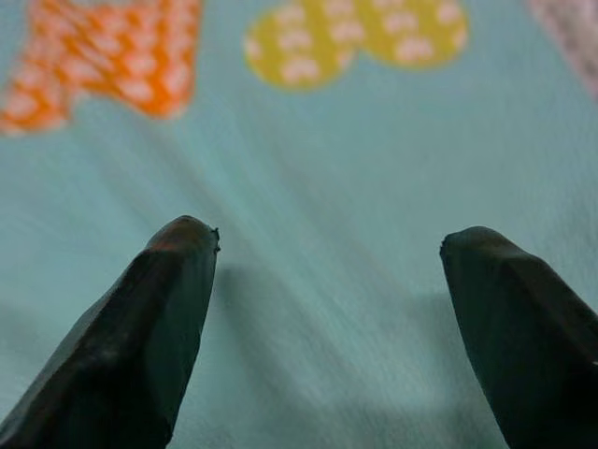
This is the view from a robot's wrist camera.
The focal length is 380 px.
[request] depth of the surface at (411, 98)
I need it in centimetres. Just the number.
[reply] 16
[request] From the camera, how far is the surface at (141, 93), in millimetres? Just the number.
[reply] 185
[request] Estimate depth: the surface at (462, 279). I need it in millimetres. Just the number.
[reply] 90
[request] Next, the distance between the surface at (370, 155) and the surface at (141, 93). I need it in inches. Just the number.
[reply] 5
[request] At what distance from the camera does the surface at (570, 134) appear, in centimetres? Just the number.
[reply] 15
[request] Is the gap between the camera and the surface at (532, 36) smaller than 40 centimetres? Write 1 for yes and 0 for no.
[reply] 1
